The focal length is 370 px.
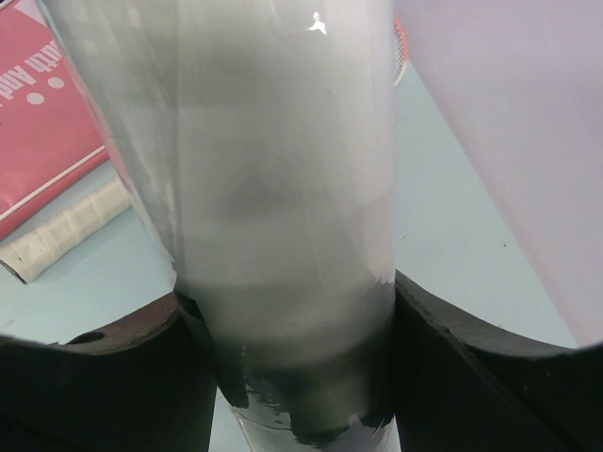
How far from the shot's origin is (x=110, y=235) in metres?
0.304

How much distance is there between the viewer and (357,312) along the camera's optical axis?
0.091 m

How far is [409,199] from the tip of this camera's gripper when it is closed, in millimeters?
386

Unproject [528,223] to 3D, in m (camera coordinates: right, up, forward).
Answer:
(0.355, 0.007, 0.584)

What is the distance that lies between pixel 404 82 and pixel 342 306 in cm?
60.4

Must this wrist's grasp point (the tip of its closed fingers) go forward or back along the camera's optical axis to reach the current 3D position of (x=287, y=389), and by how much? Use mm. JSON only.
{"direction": "back", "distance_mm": 56}

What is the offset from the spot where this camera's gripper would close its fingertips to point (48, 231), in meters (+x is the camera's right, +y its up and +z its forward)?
(-0.185, 0.015, 0.115)

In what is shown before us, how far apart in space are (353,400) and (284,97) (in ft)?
0.271

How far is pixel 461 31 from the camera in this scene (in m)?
0.577

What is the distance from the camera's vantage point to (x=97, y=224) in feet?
0.943

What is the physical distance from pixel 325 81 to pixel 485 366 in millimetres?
56

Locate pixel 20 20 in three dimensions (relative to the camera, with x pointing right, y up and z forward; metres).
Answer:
(-0.250, 0.183, 0.321)

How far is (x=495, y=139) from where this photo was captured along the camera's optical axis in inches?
23.08

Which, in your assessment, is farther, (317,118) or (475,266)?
(475,266)

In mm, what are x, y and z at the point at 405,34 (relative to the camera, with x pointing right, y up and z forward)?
(177, 345, 649)

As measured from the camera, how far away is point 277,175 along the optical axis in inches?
2.73

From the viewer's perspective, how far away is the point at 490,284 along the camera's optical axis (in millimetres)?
521

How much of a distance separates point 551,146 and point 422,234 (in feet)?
0.793

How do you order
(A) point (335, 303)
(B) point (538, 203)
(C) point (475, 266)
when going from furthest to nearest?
(B) point (538, 203)
(C) point (475, 266)
(A) point (335, 303)

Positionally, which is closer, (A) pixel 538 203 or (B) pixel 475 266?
(B) pixel 475 266

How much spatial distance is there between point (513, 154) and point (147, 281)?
1.809 ft

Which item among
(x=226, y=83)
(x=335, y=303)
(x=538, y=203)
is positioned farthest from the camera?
(x=538, y=203)

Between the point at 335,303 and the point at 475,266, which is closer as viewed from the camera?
the point at 335,303

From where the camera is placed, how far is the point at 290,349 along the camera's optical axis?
8.7 centimetres

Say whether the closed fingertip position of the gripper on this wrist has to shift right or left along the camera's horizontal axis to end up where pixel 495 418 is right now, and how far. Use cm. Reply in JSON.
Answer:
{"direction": "right", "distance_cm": 3.3}

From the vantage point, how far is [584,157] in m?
0.503
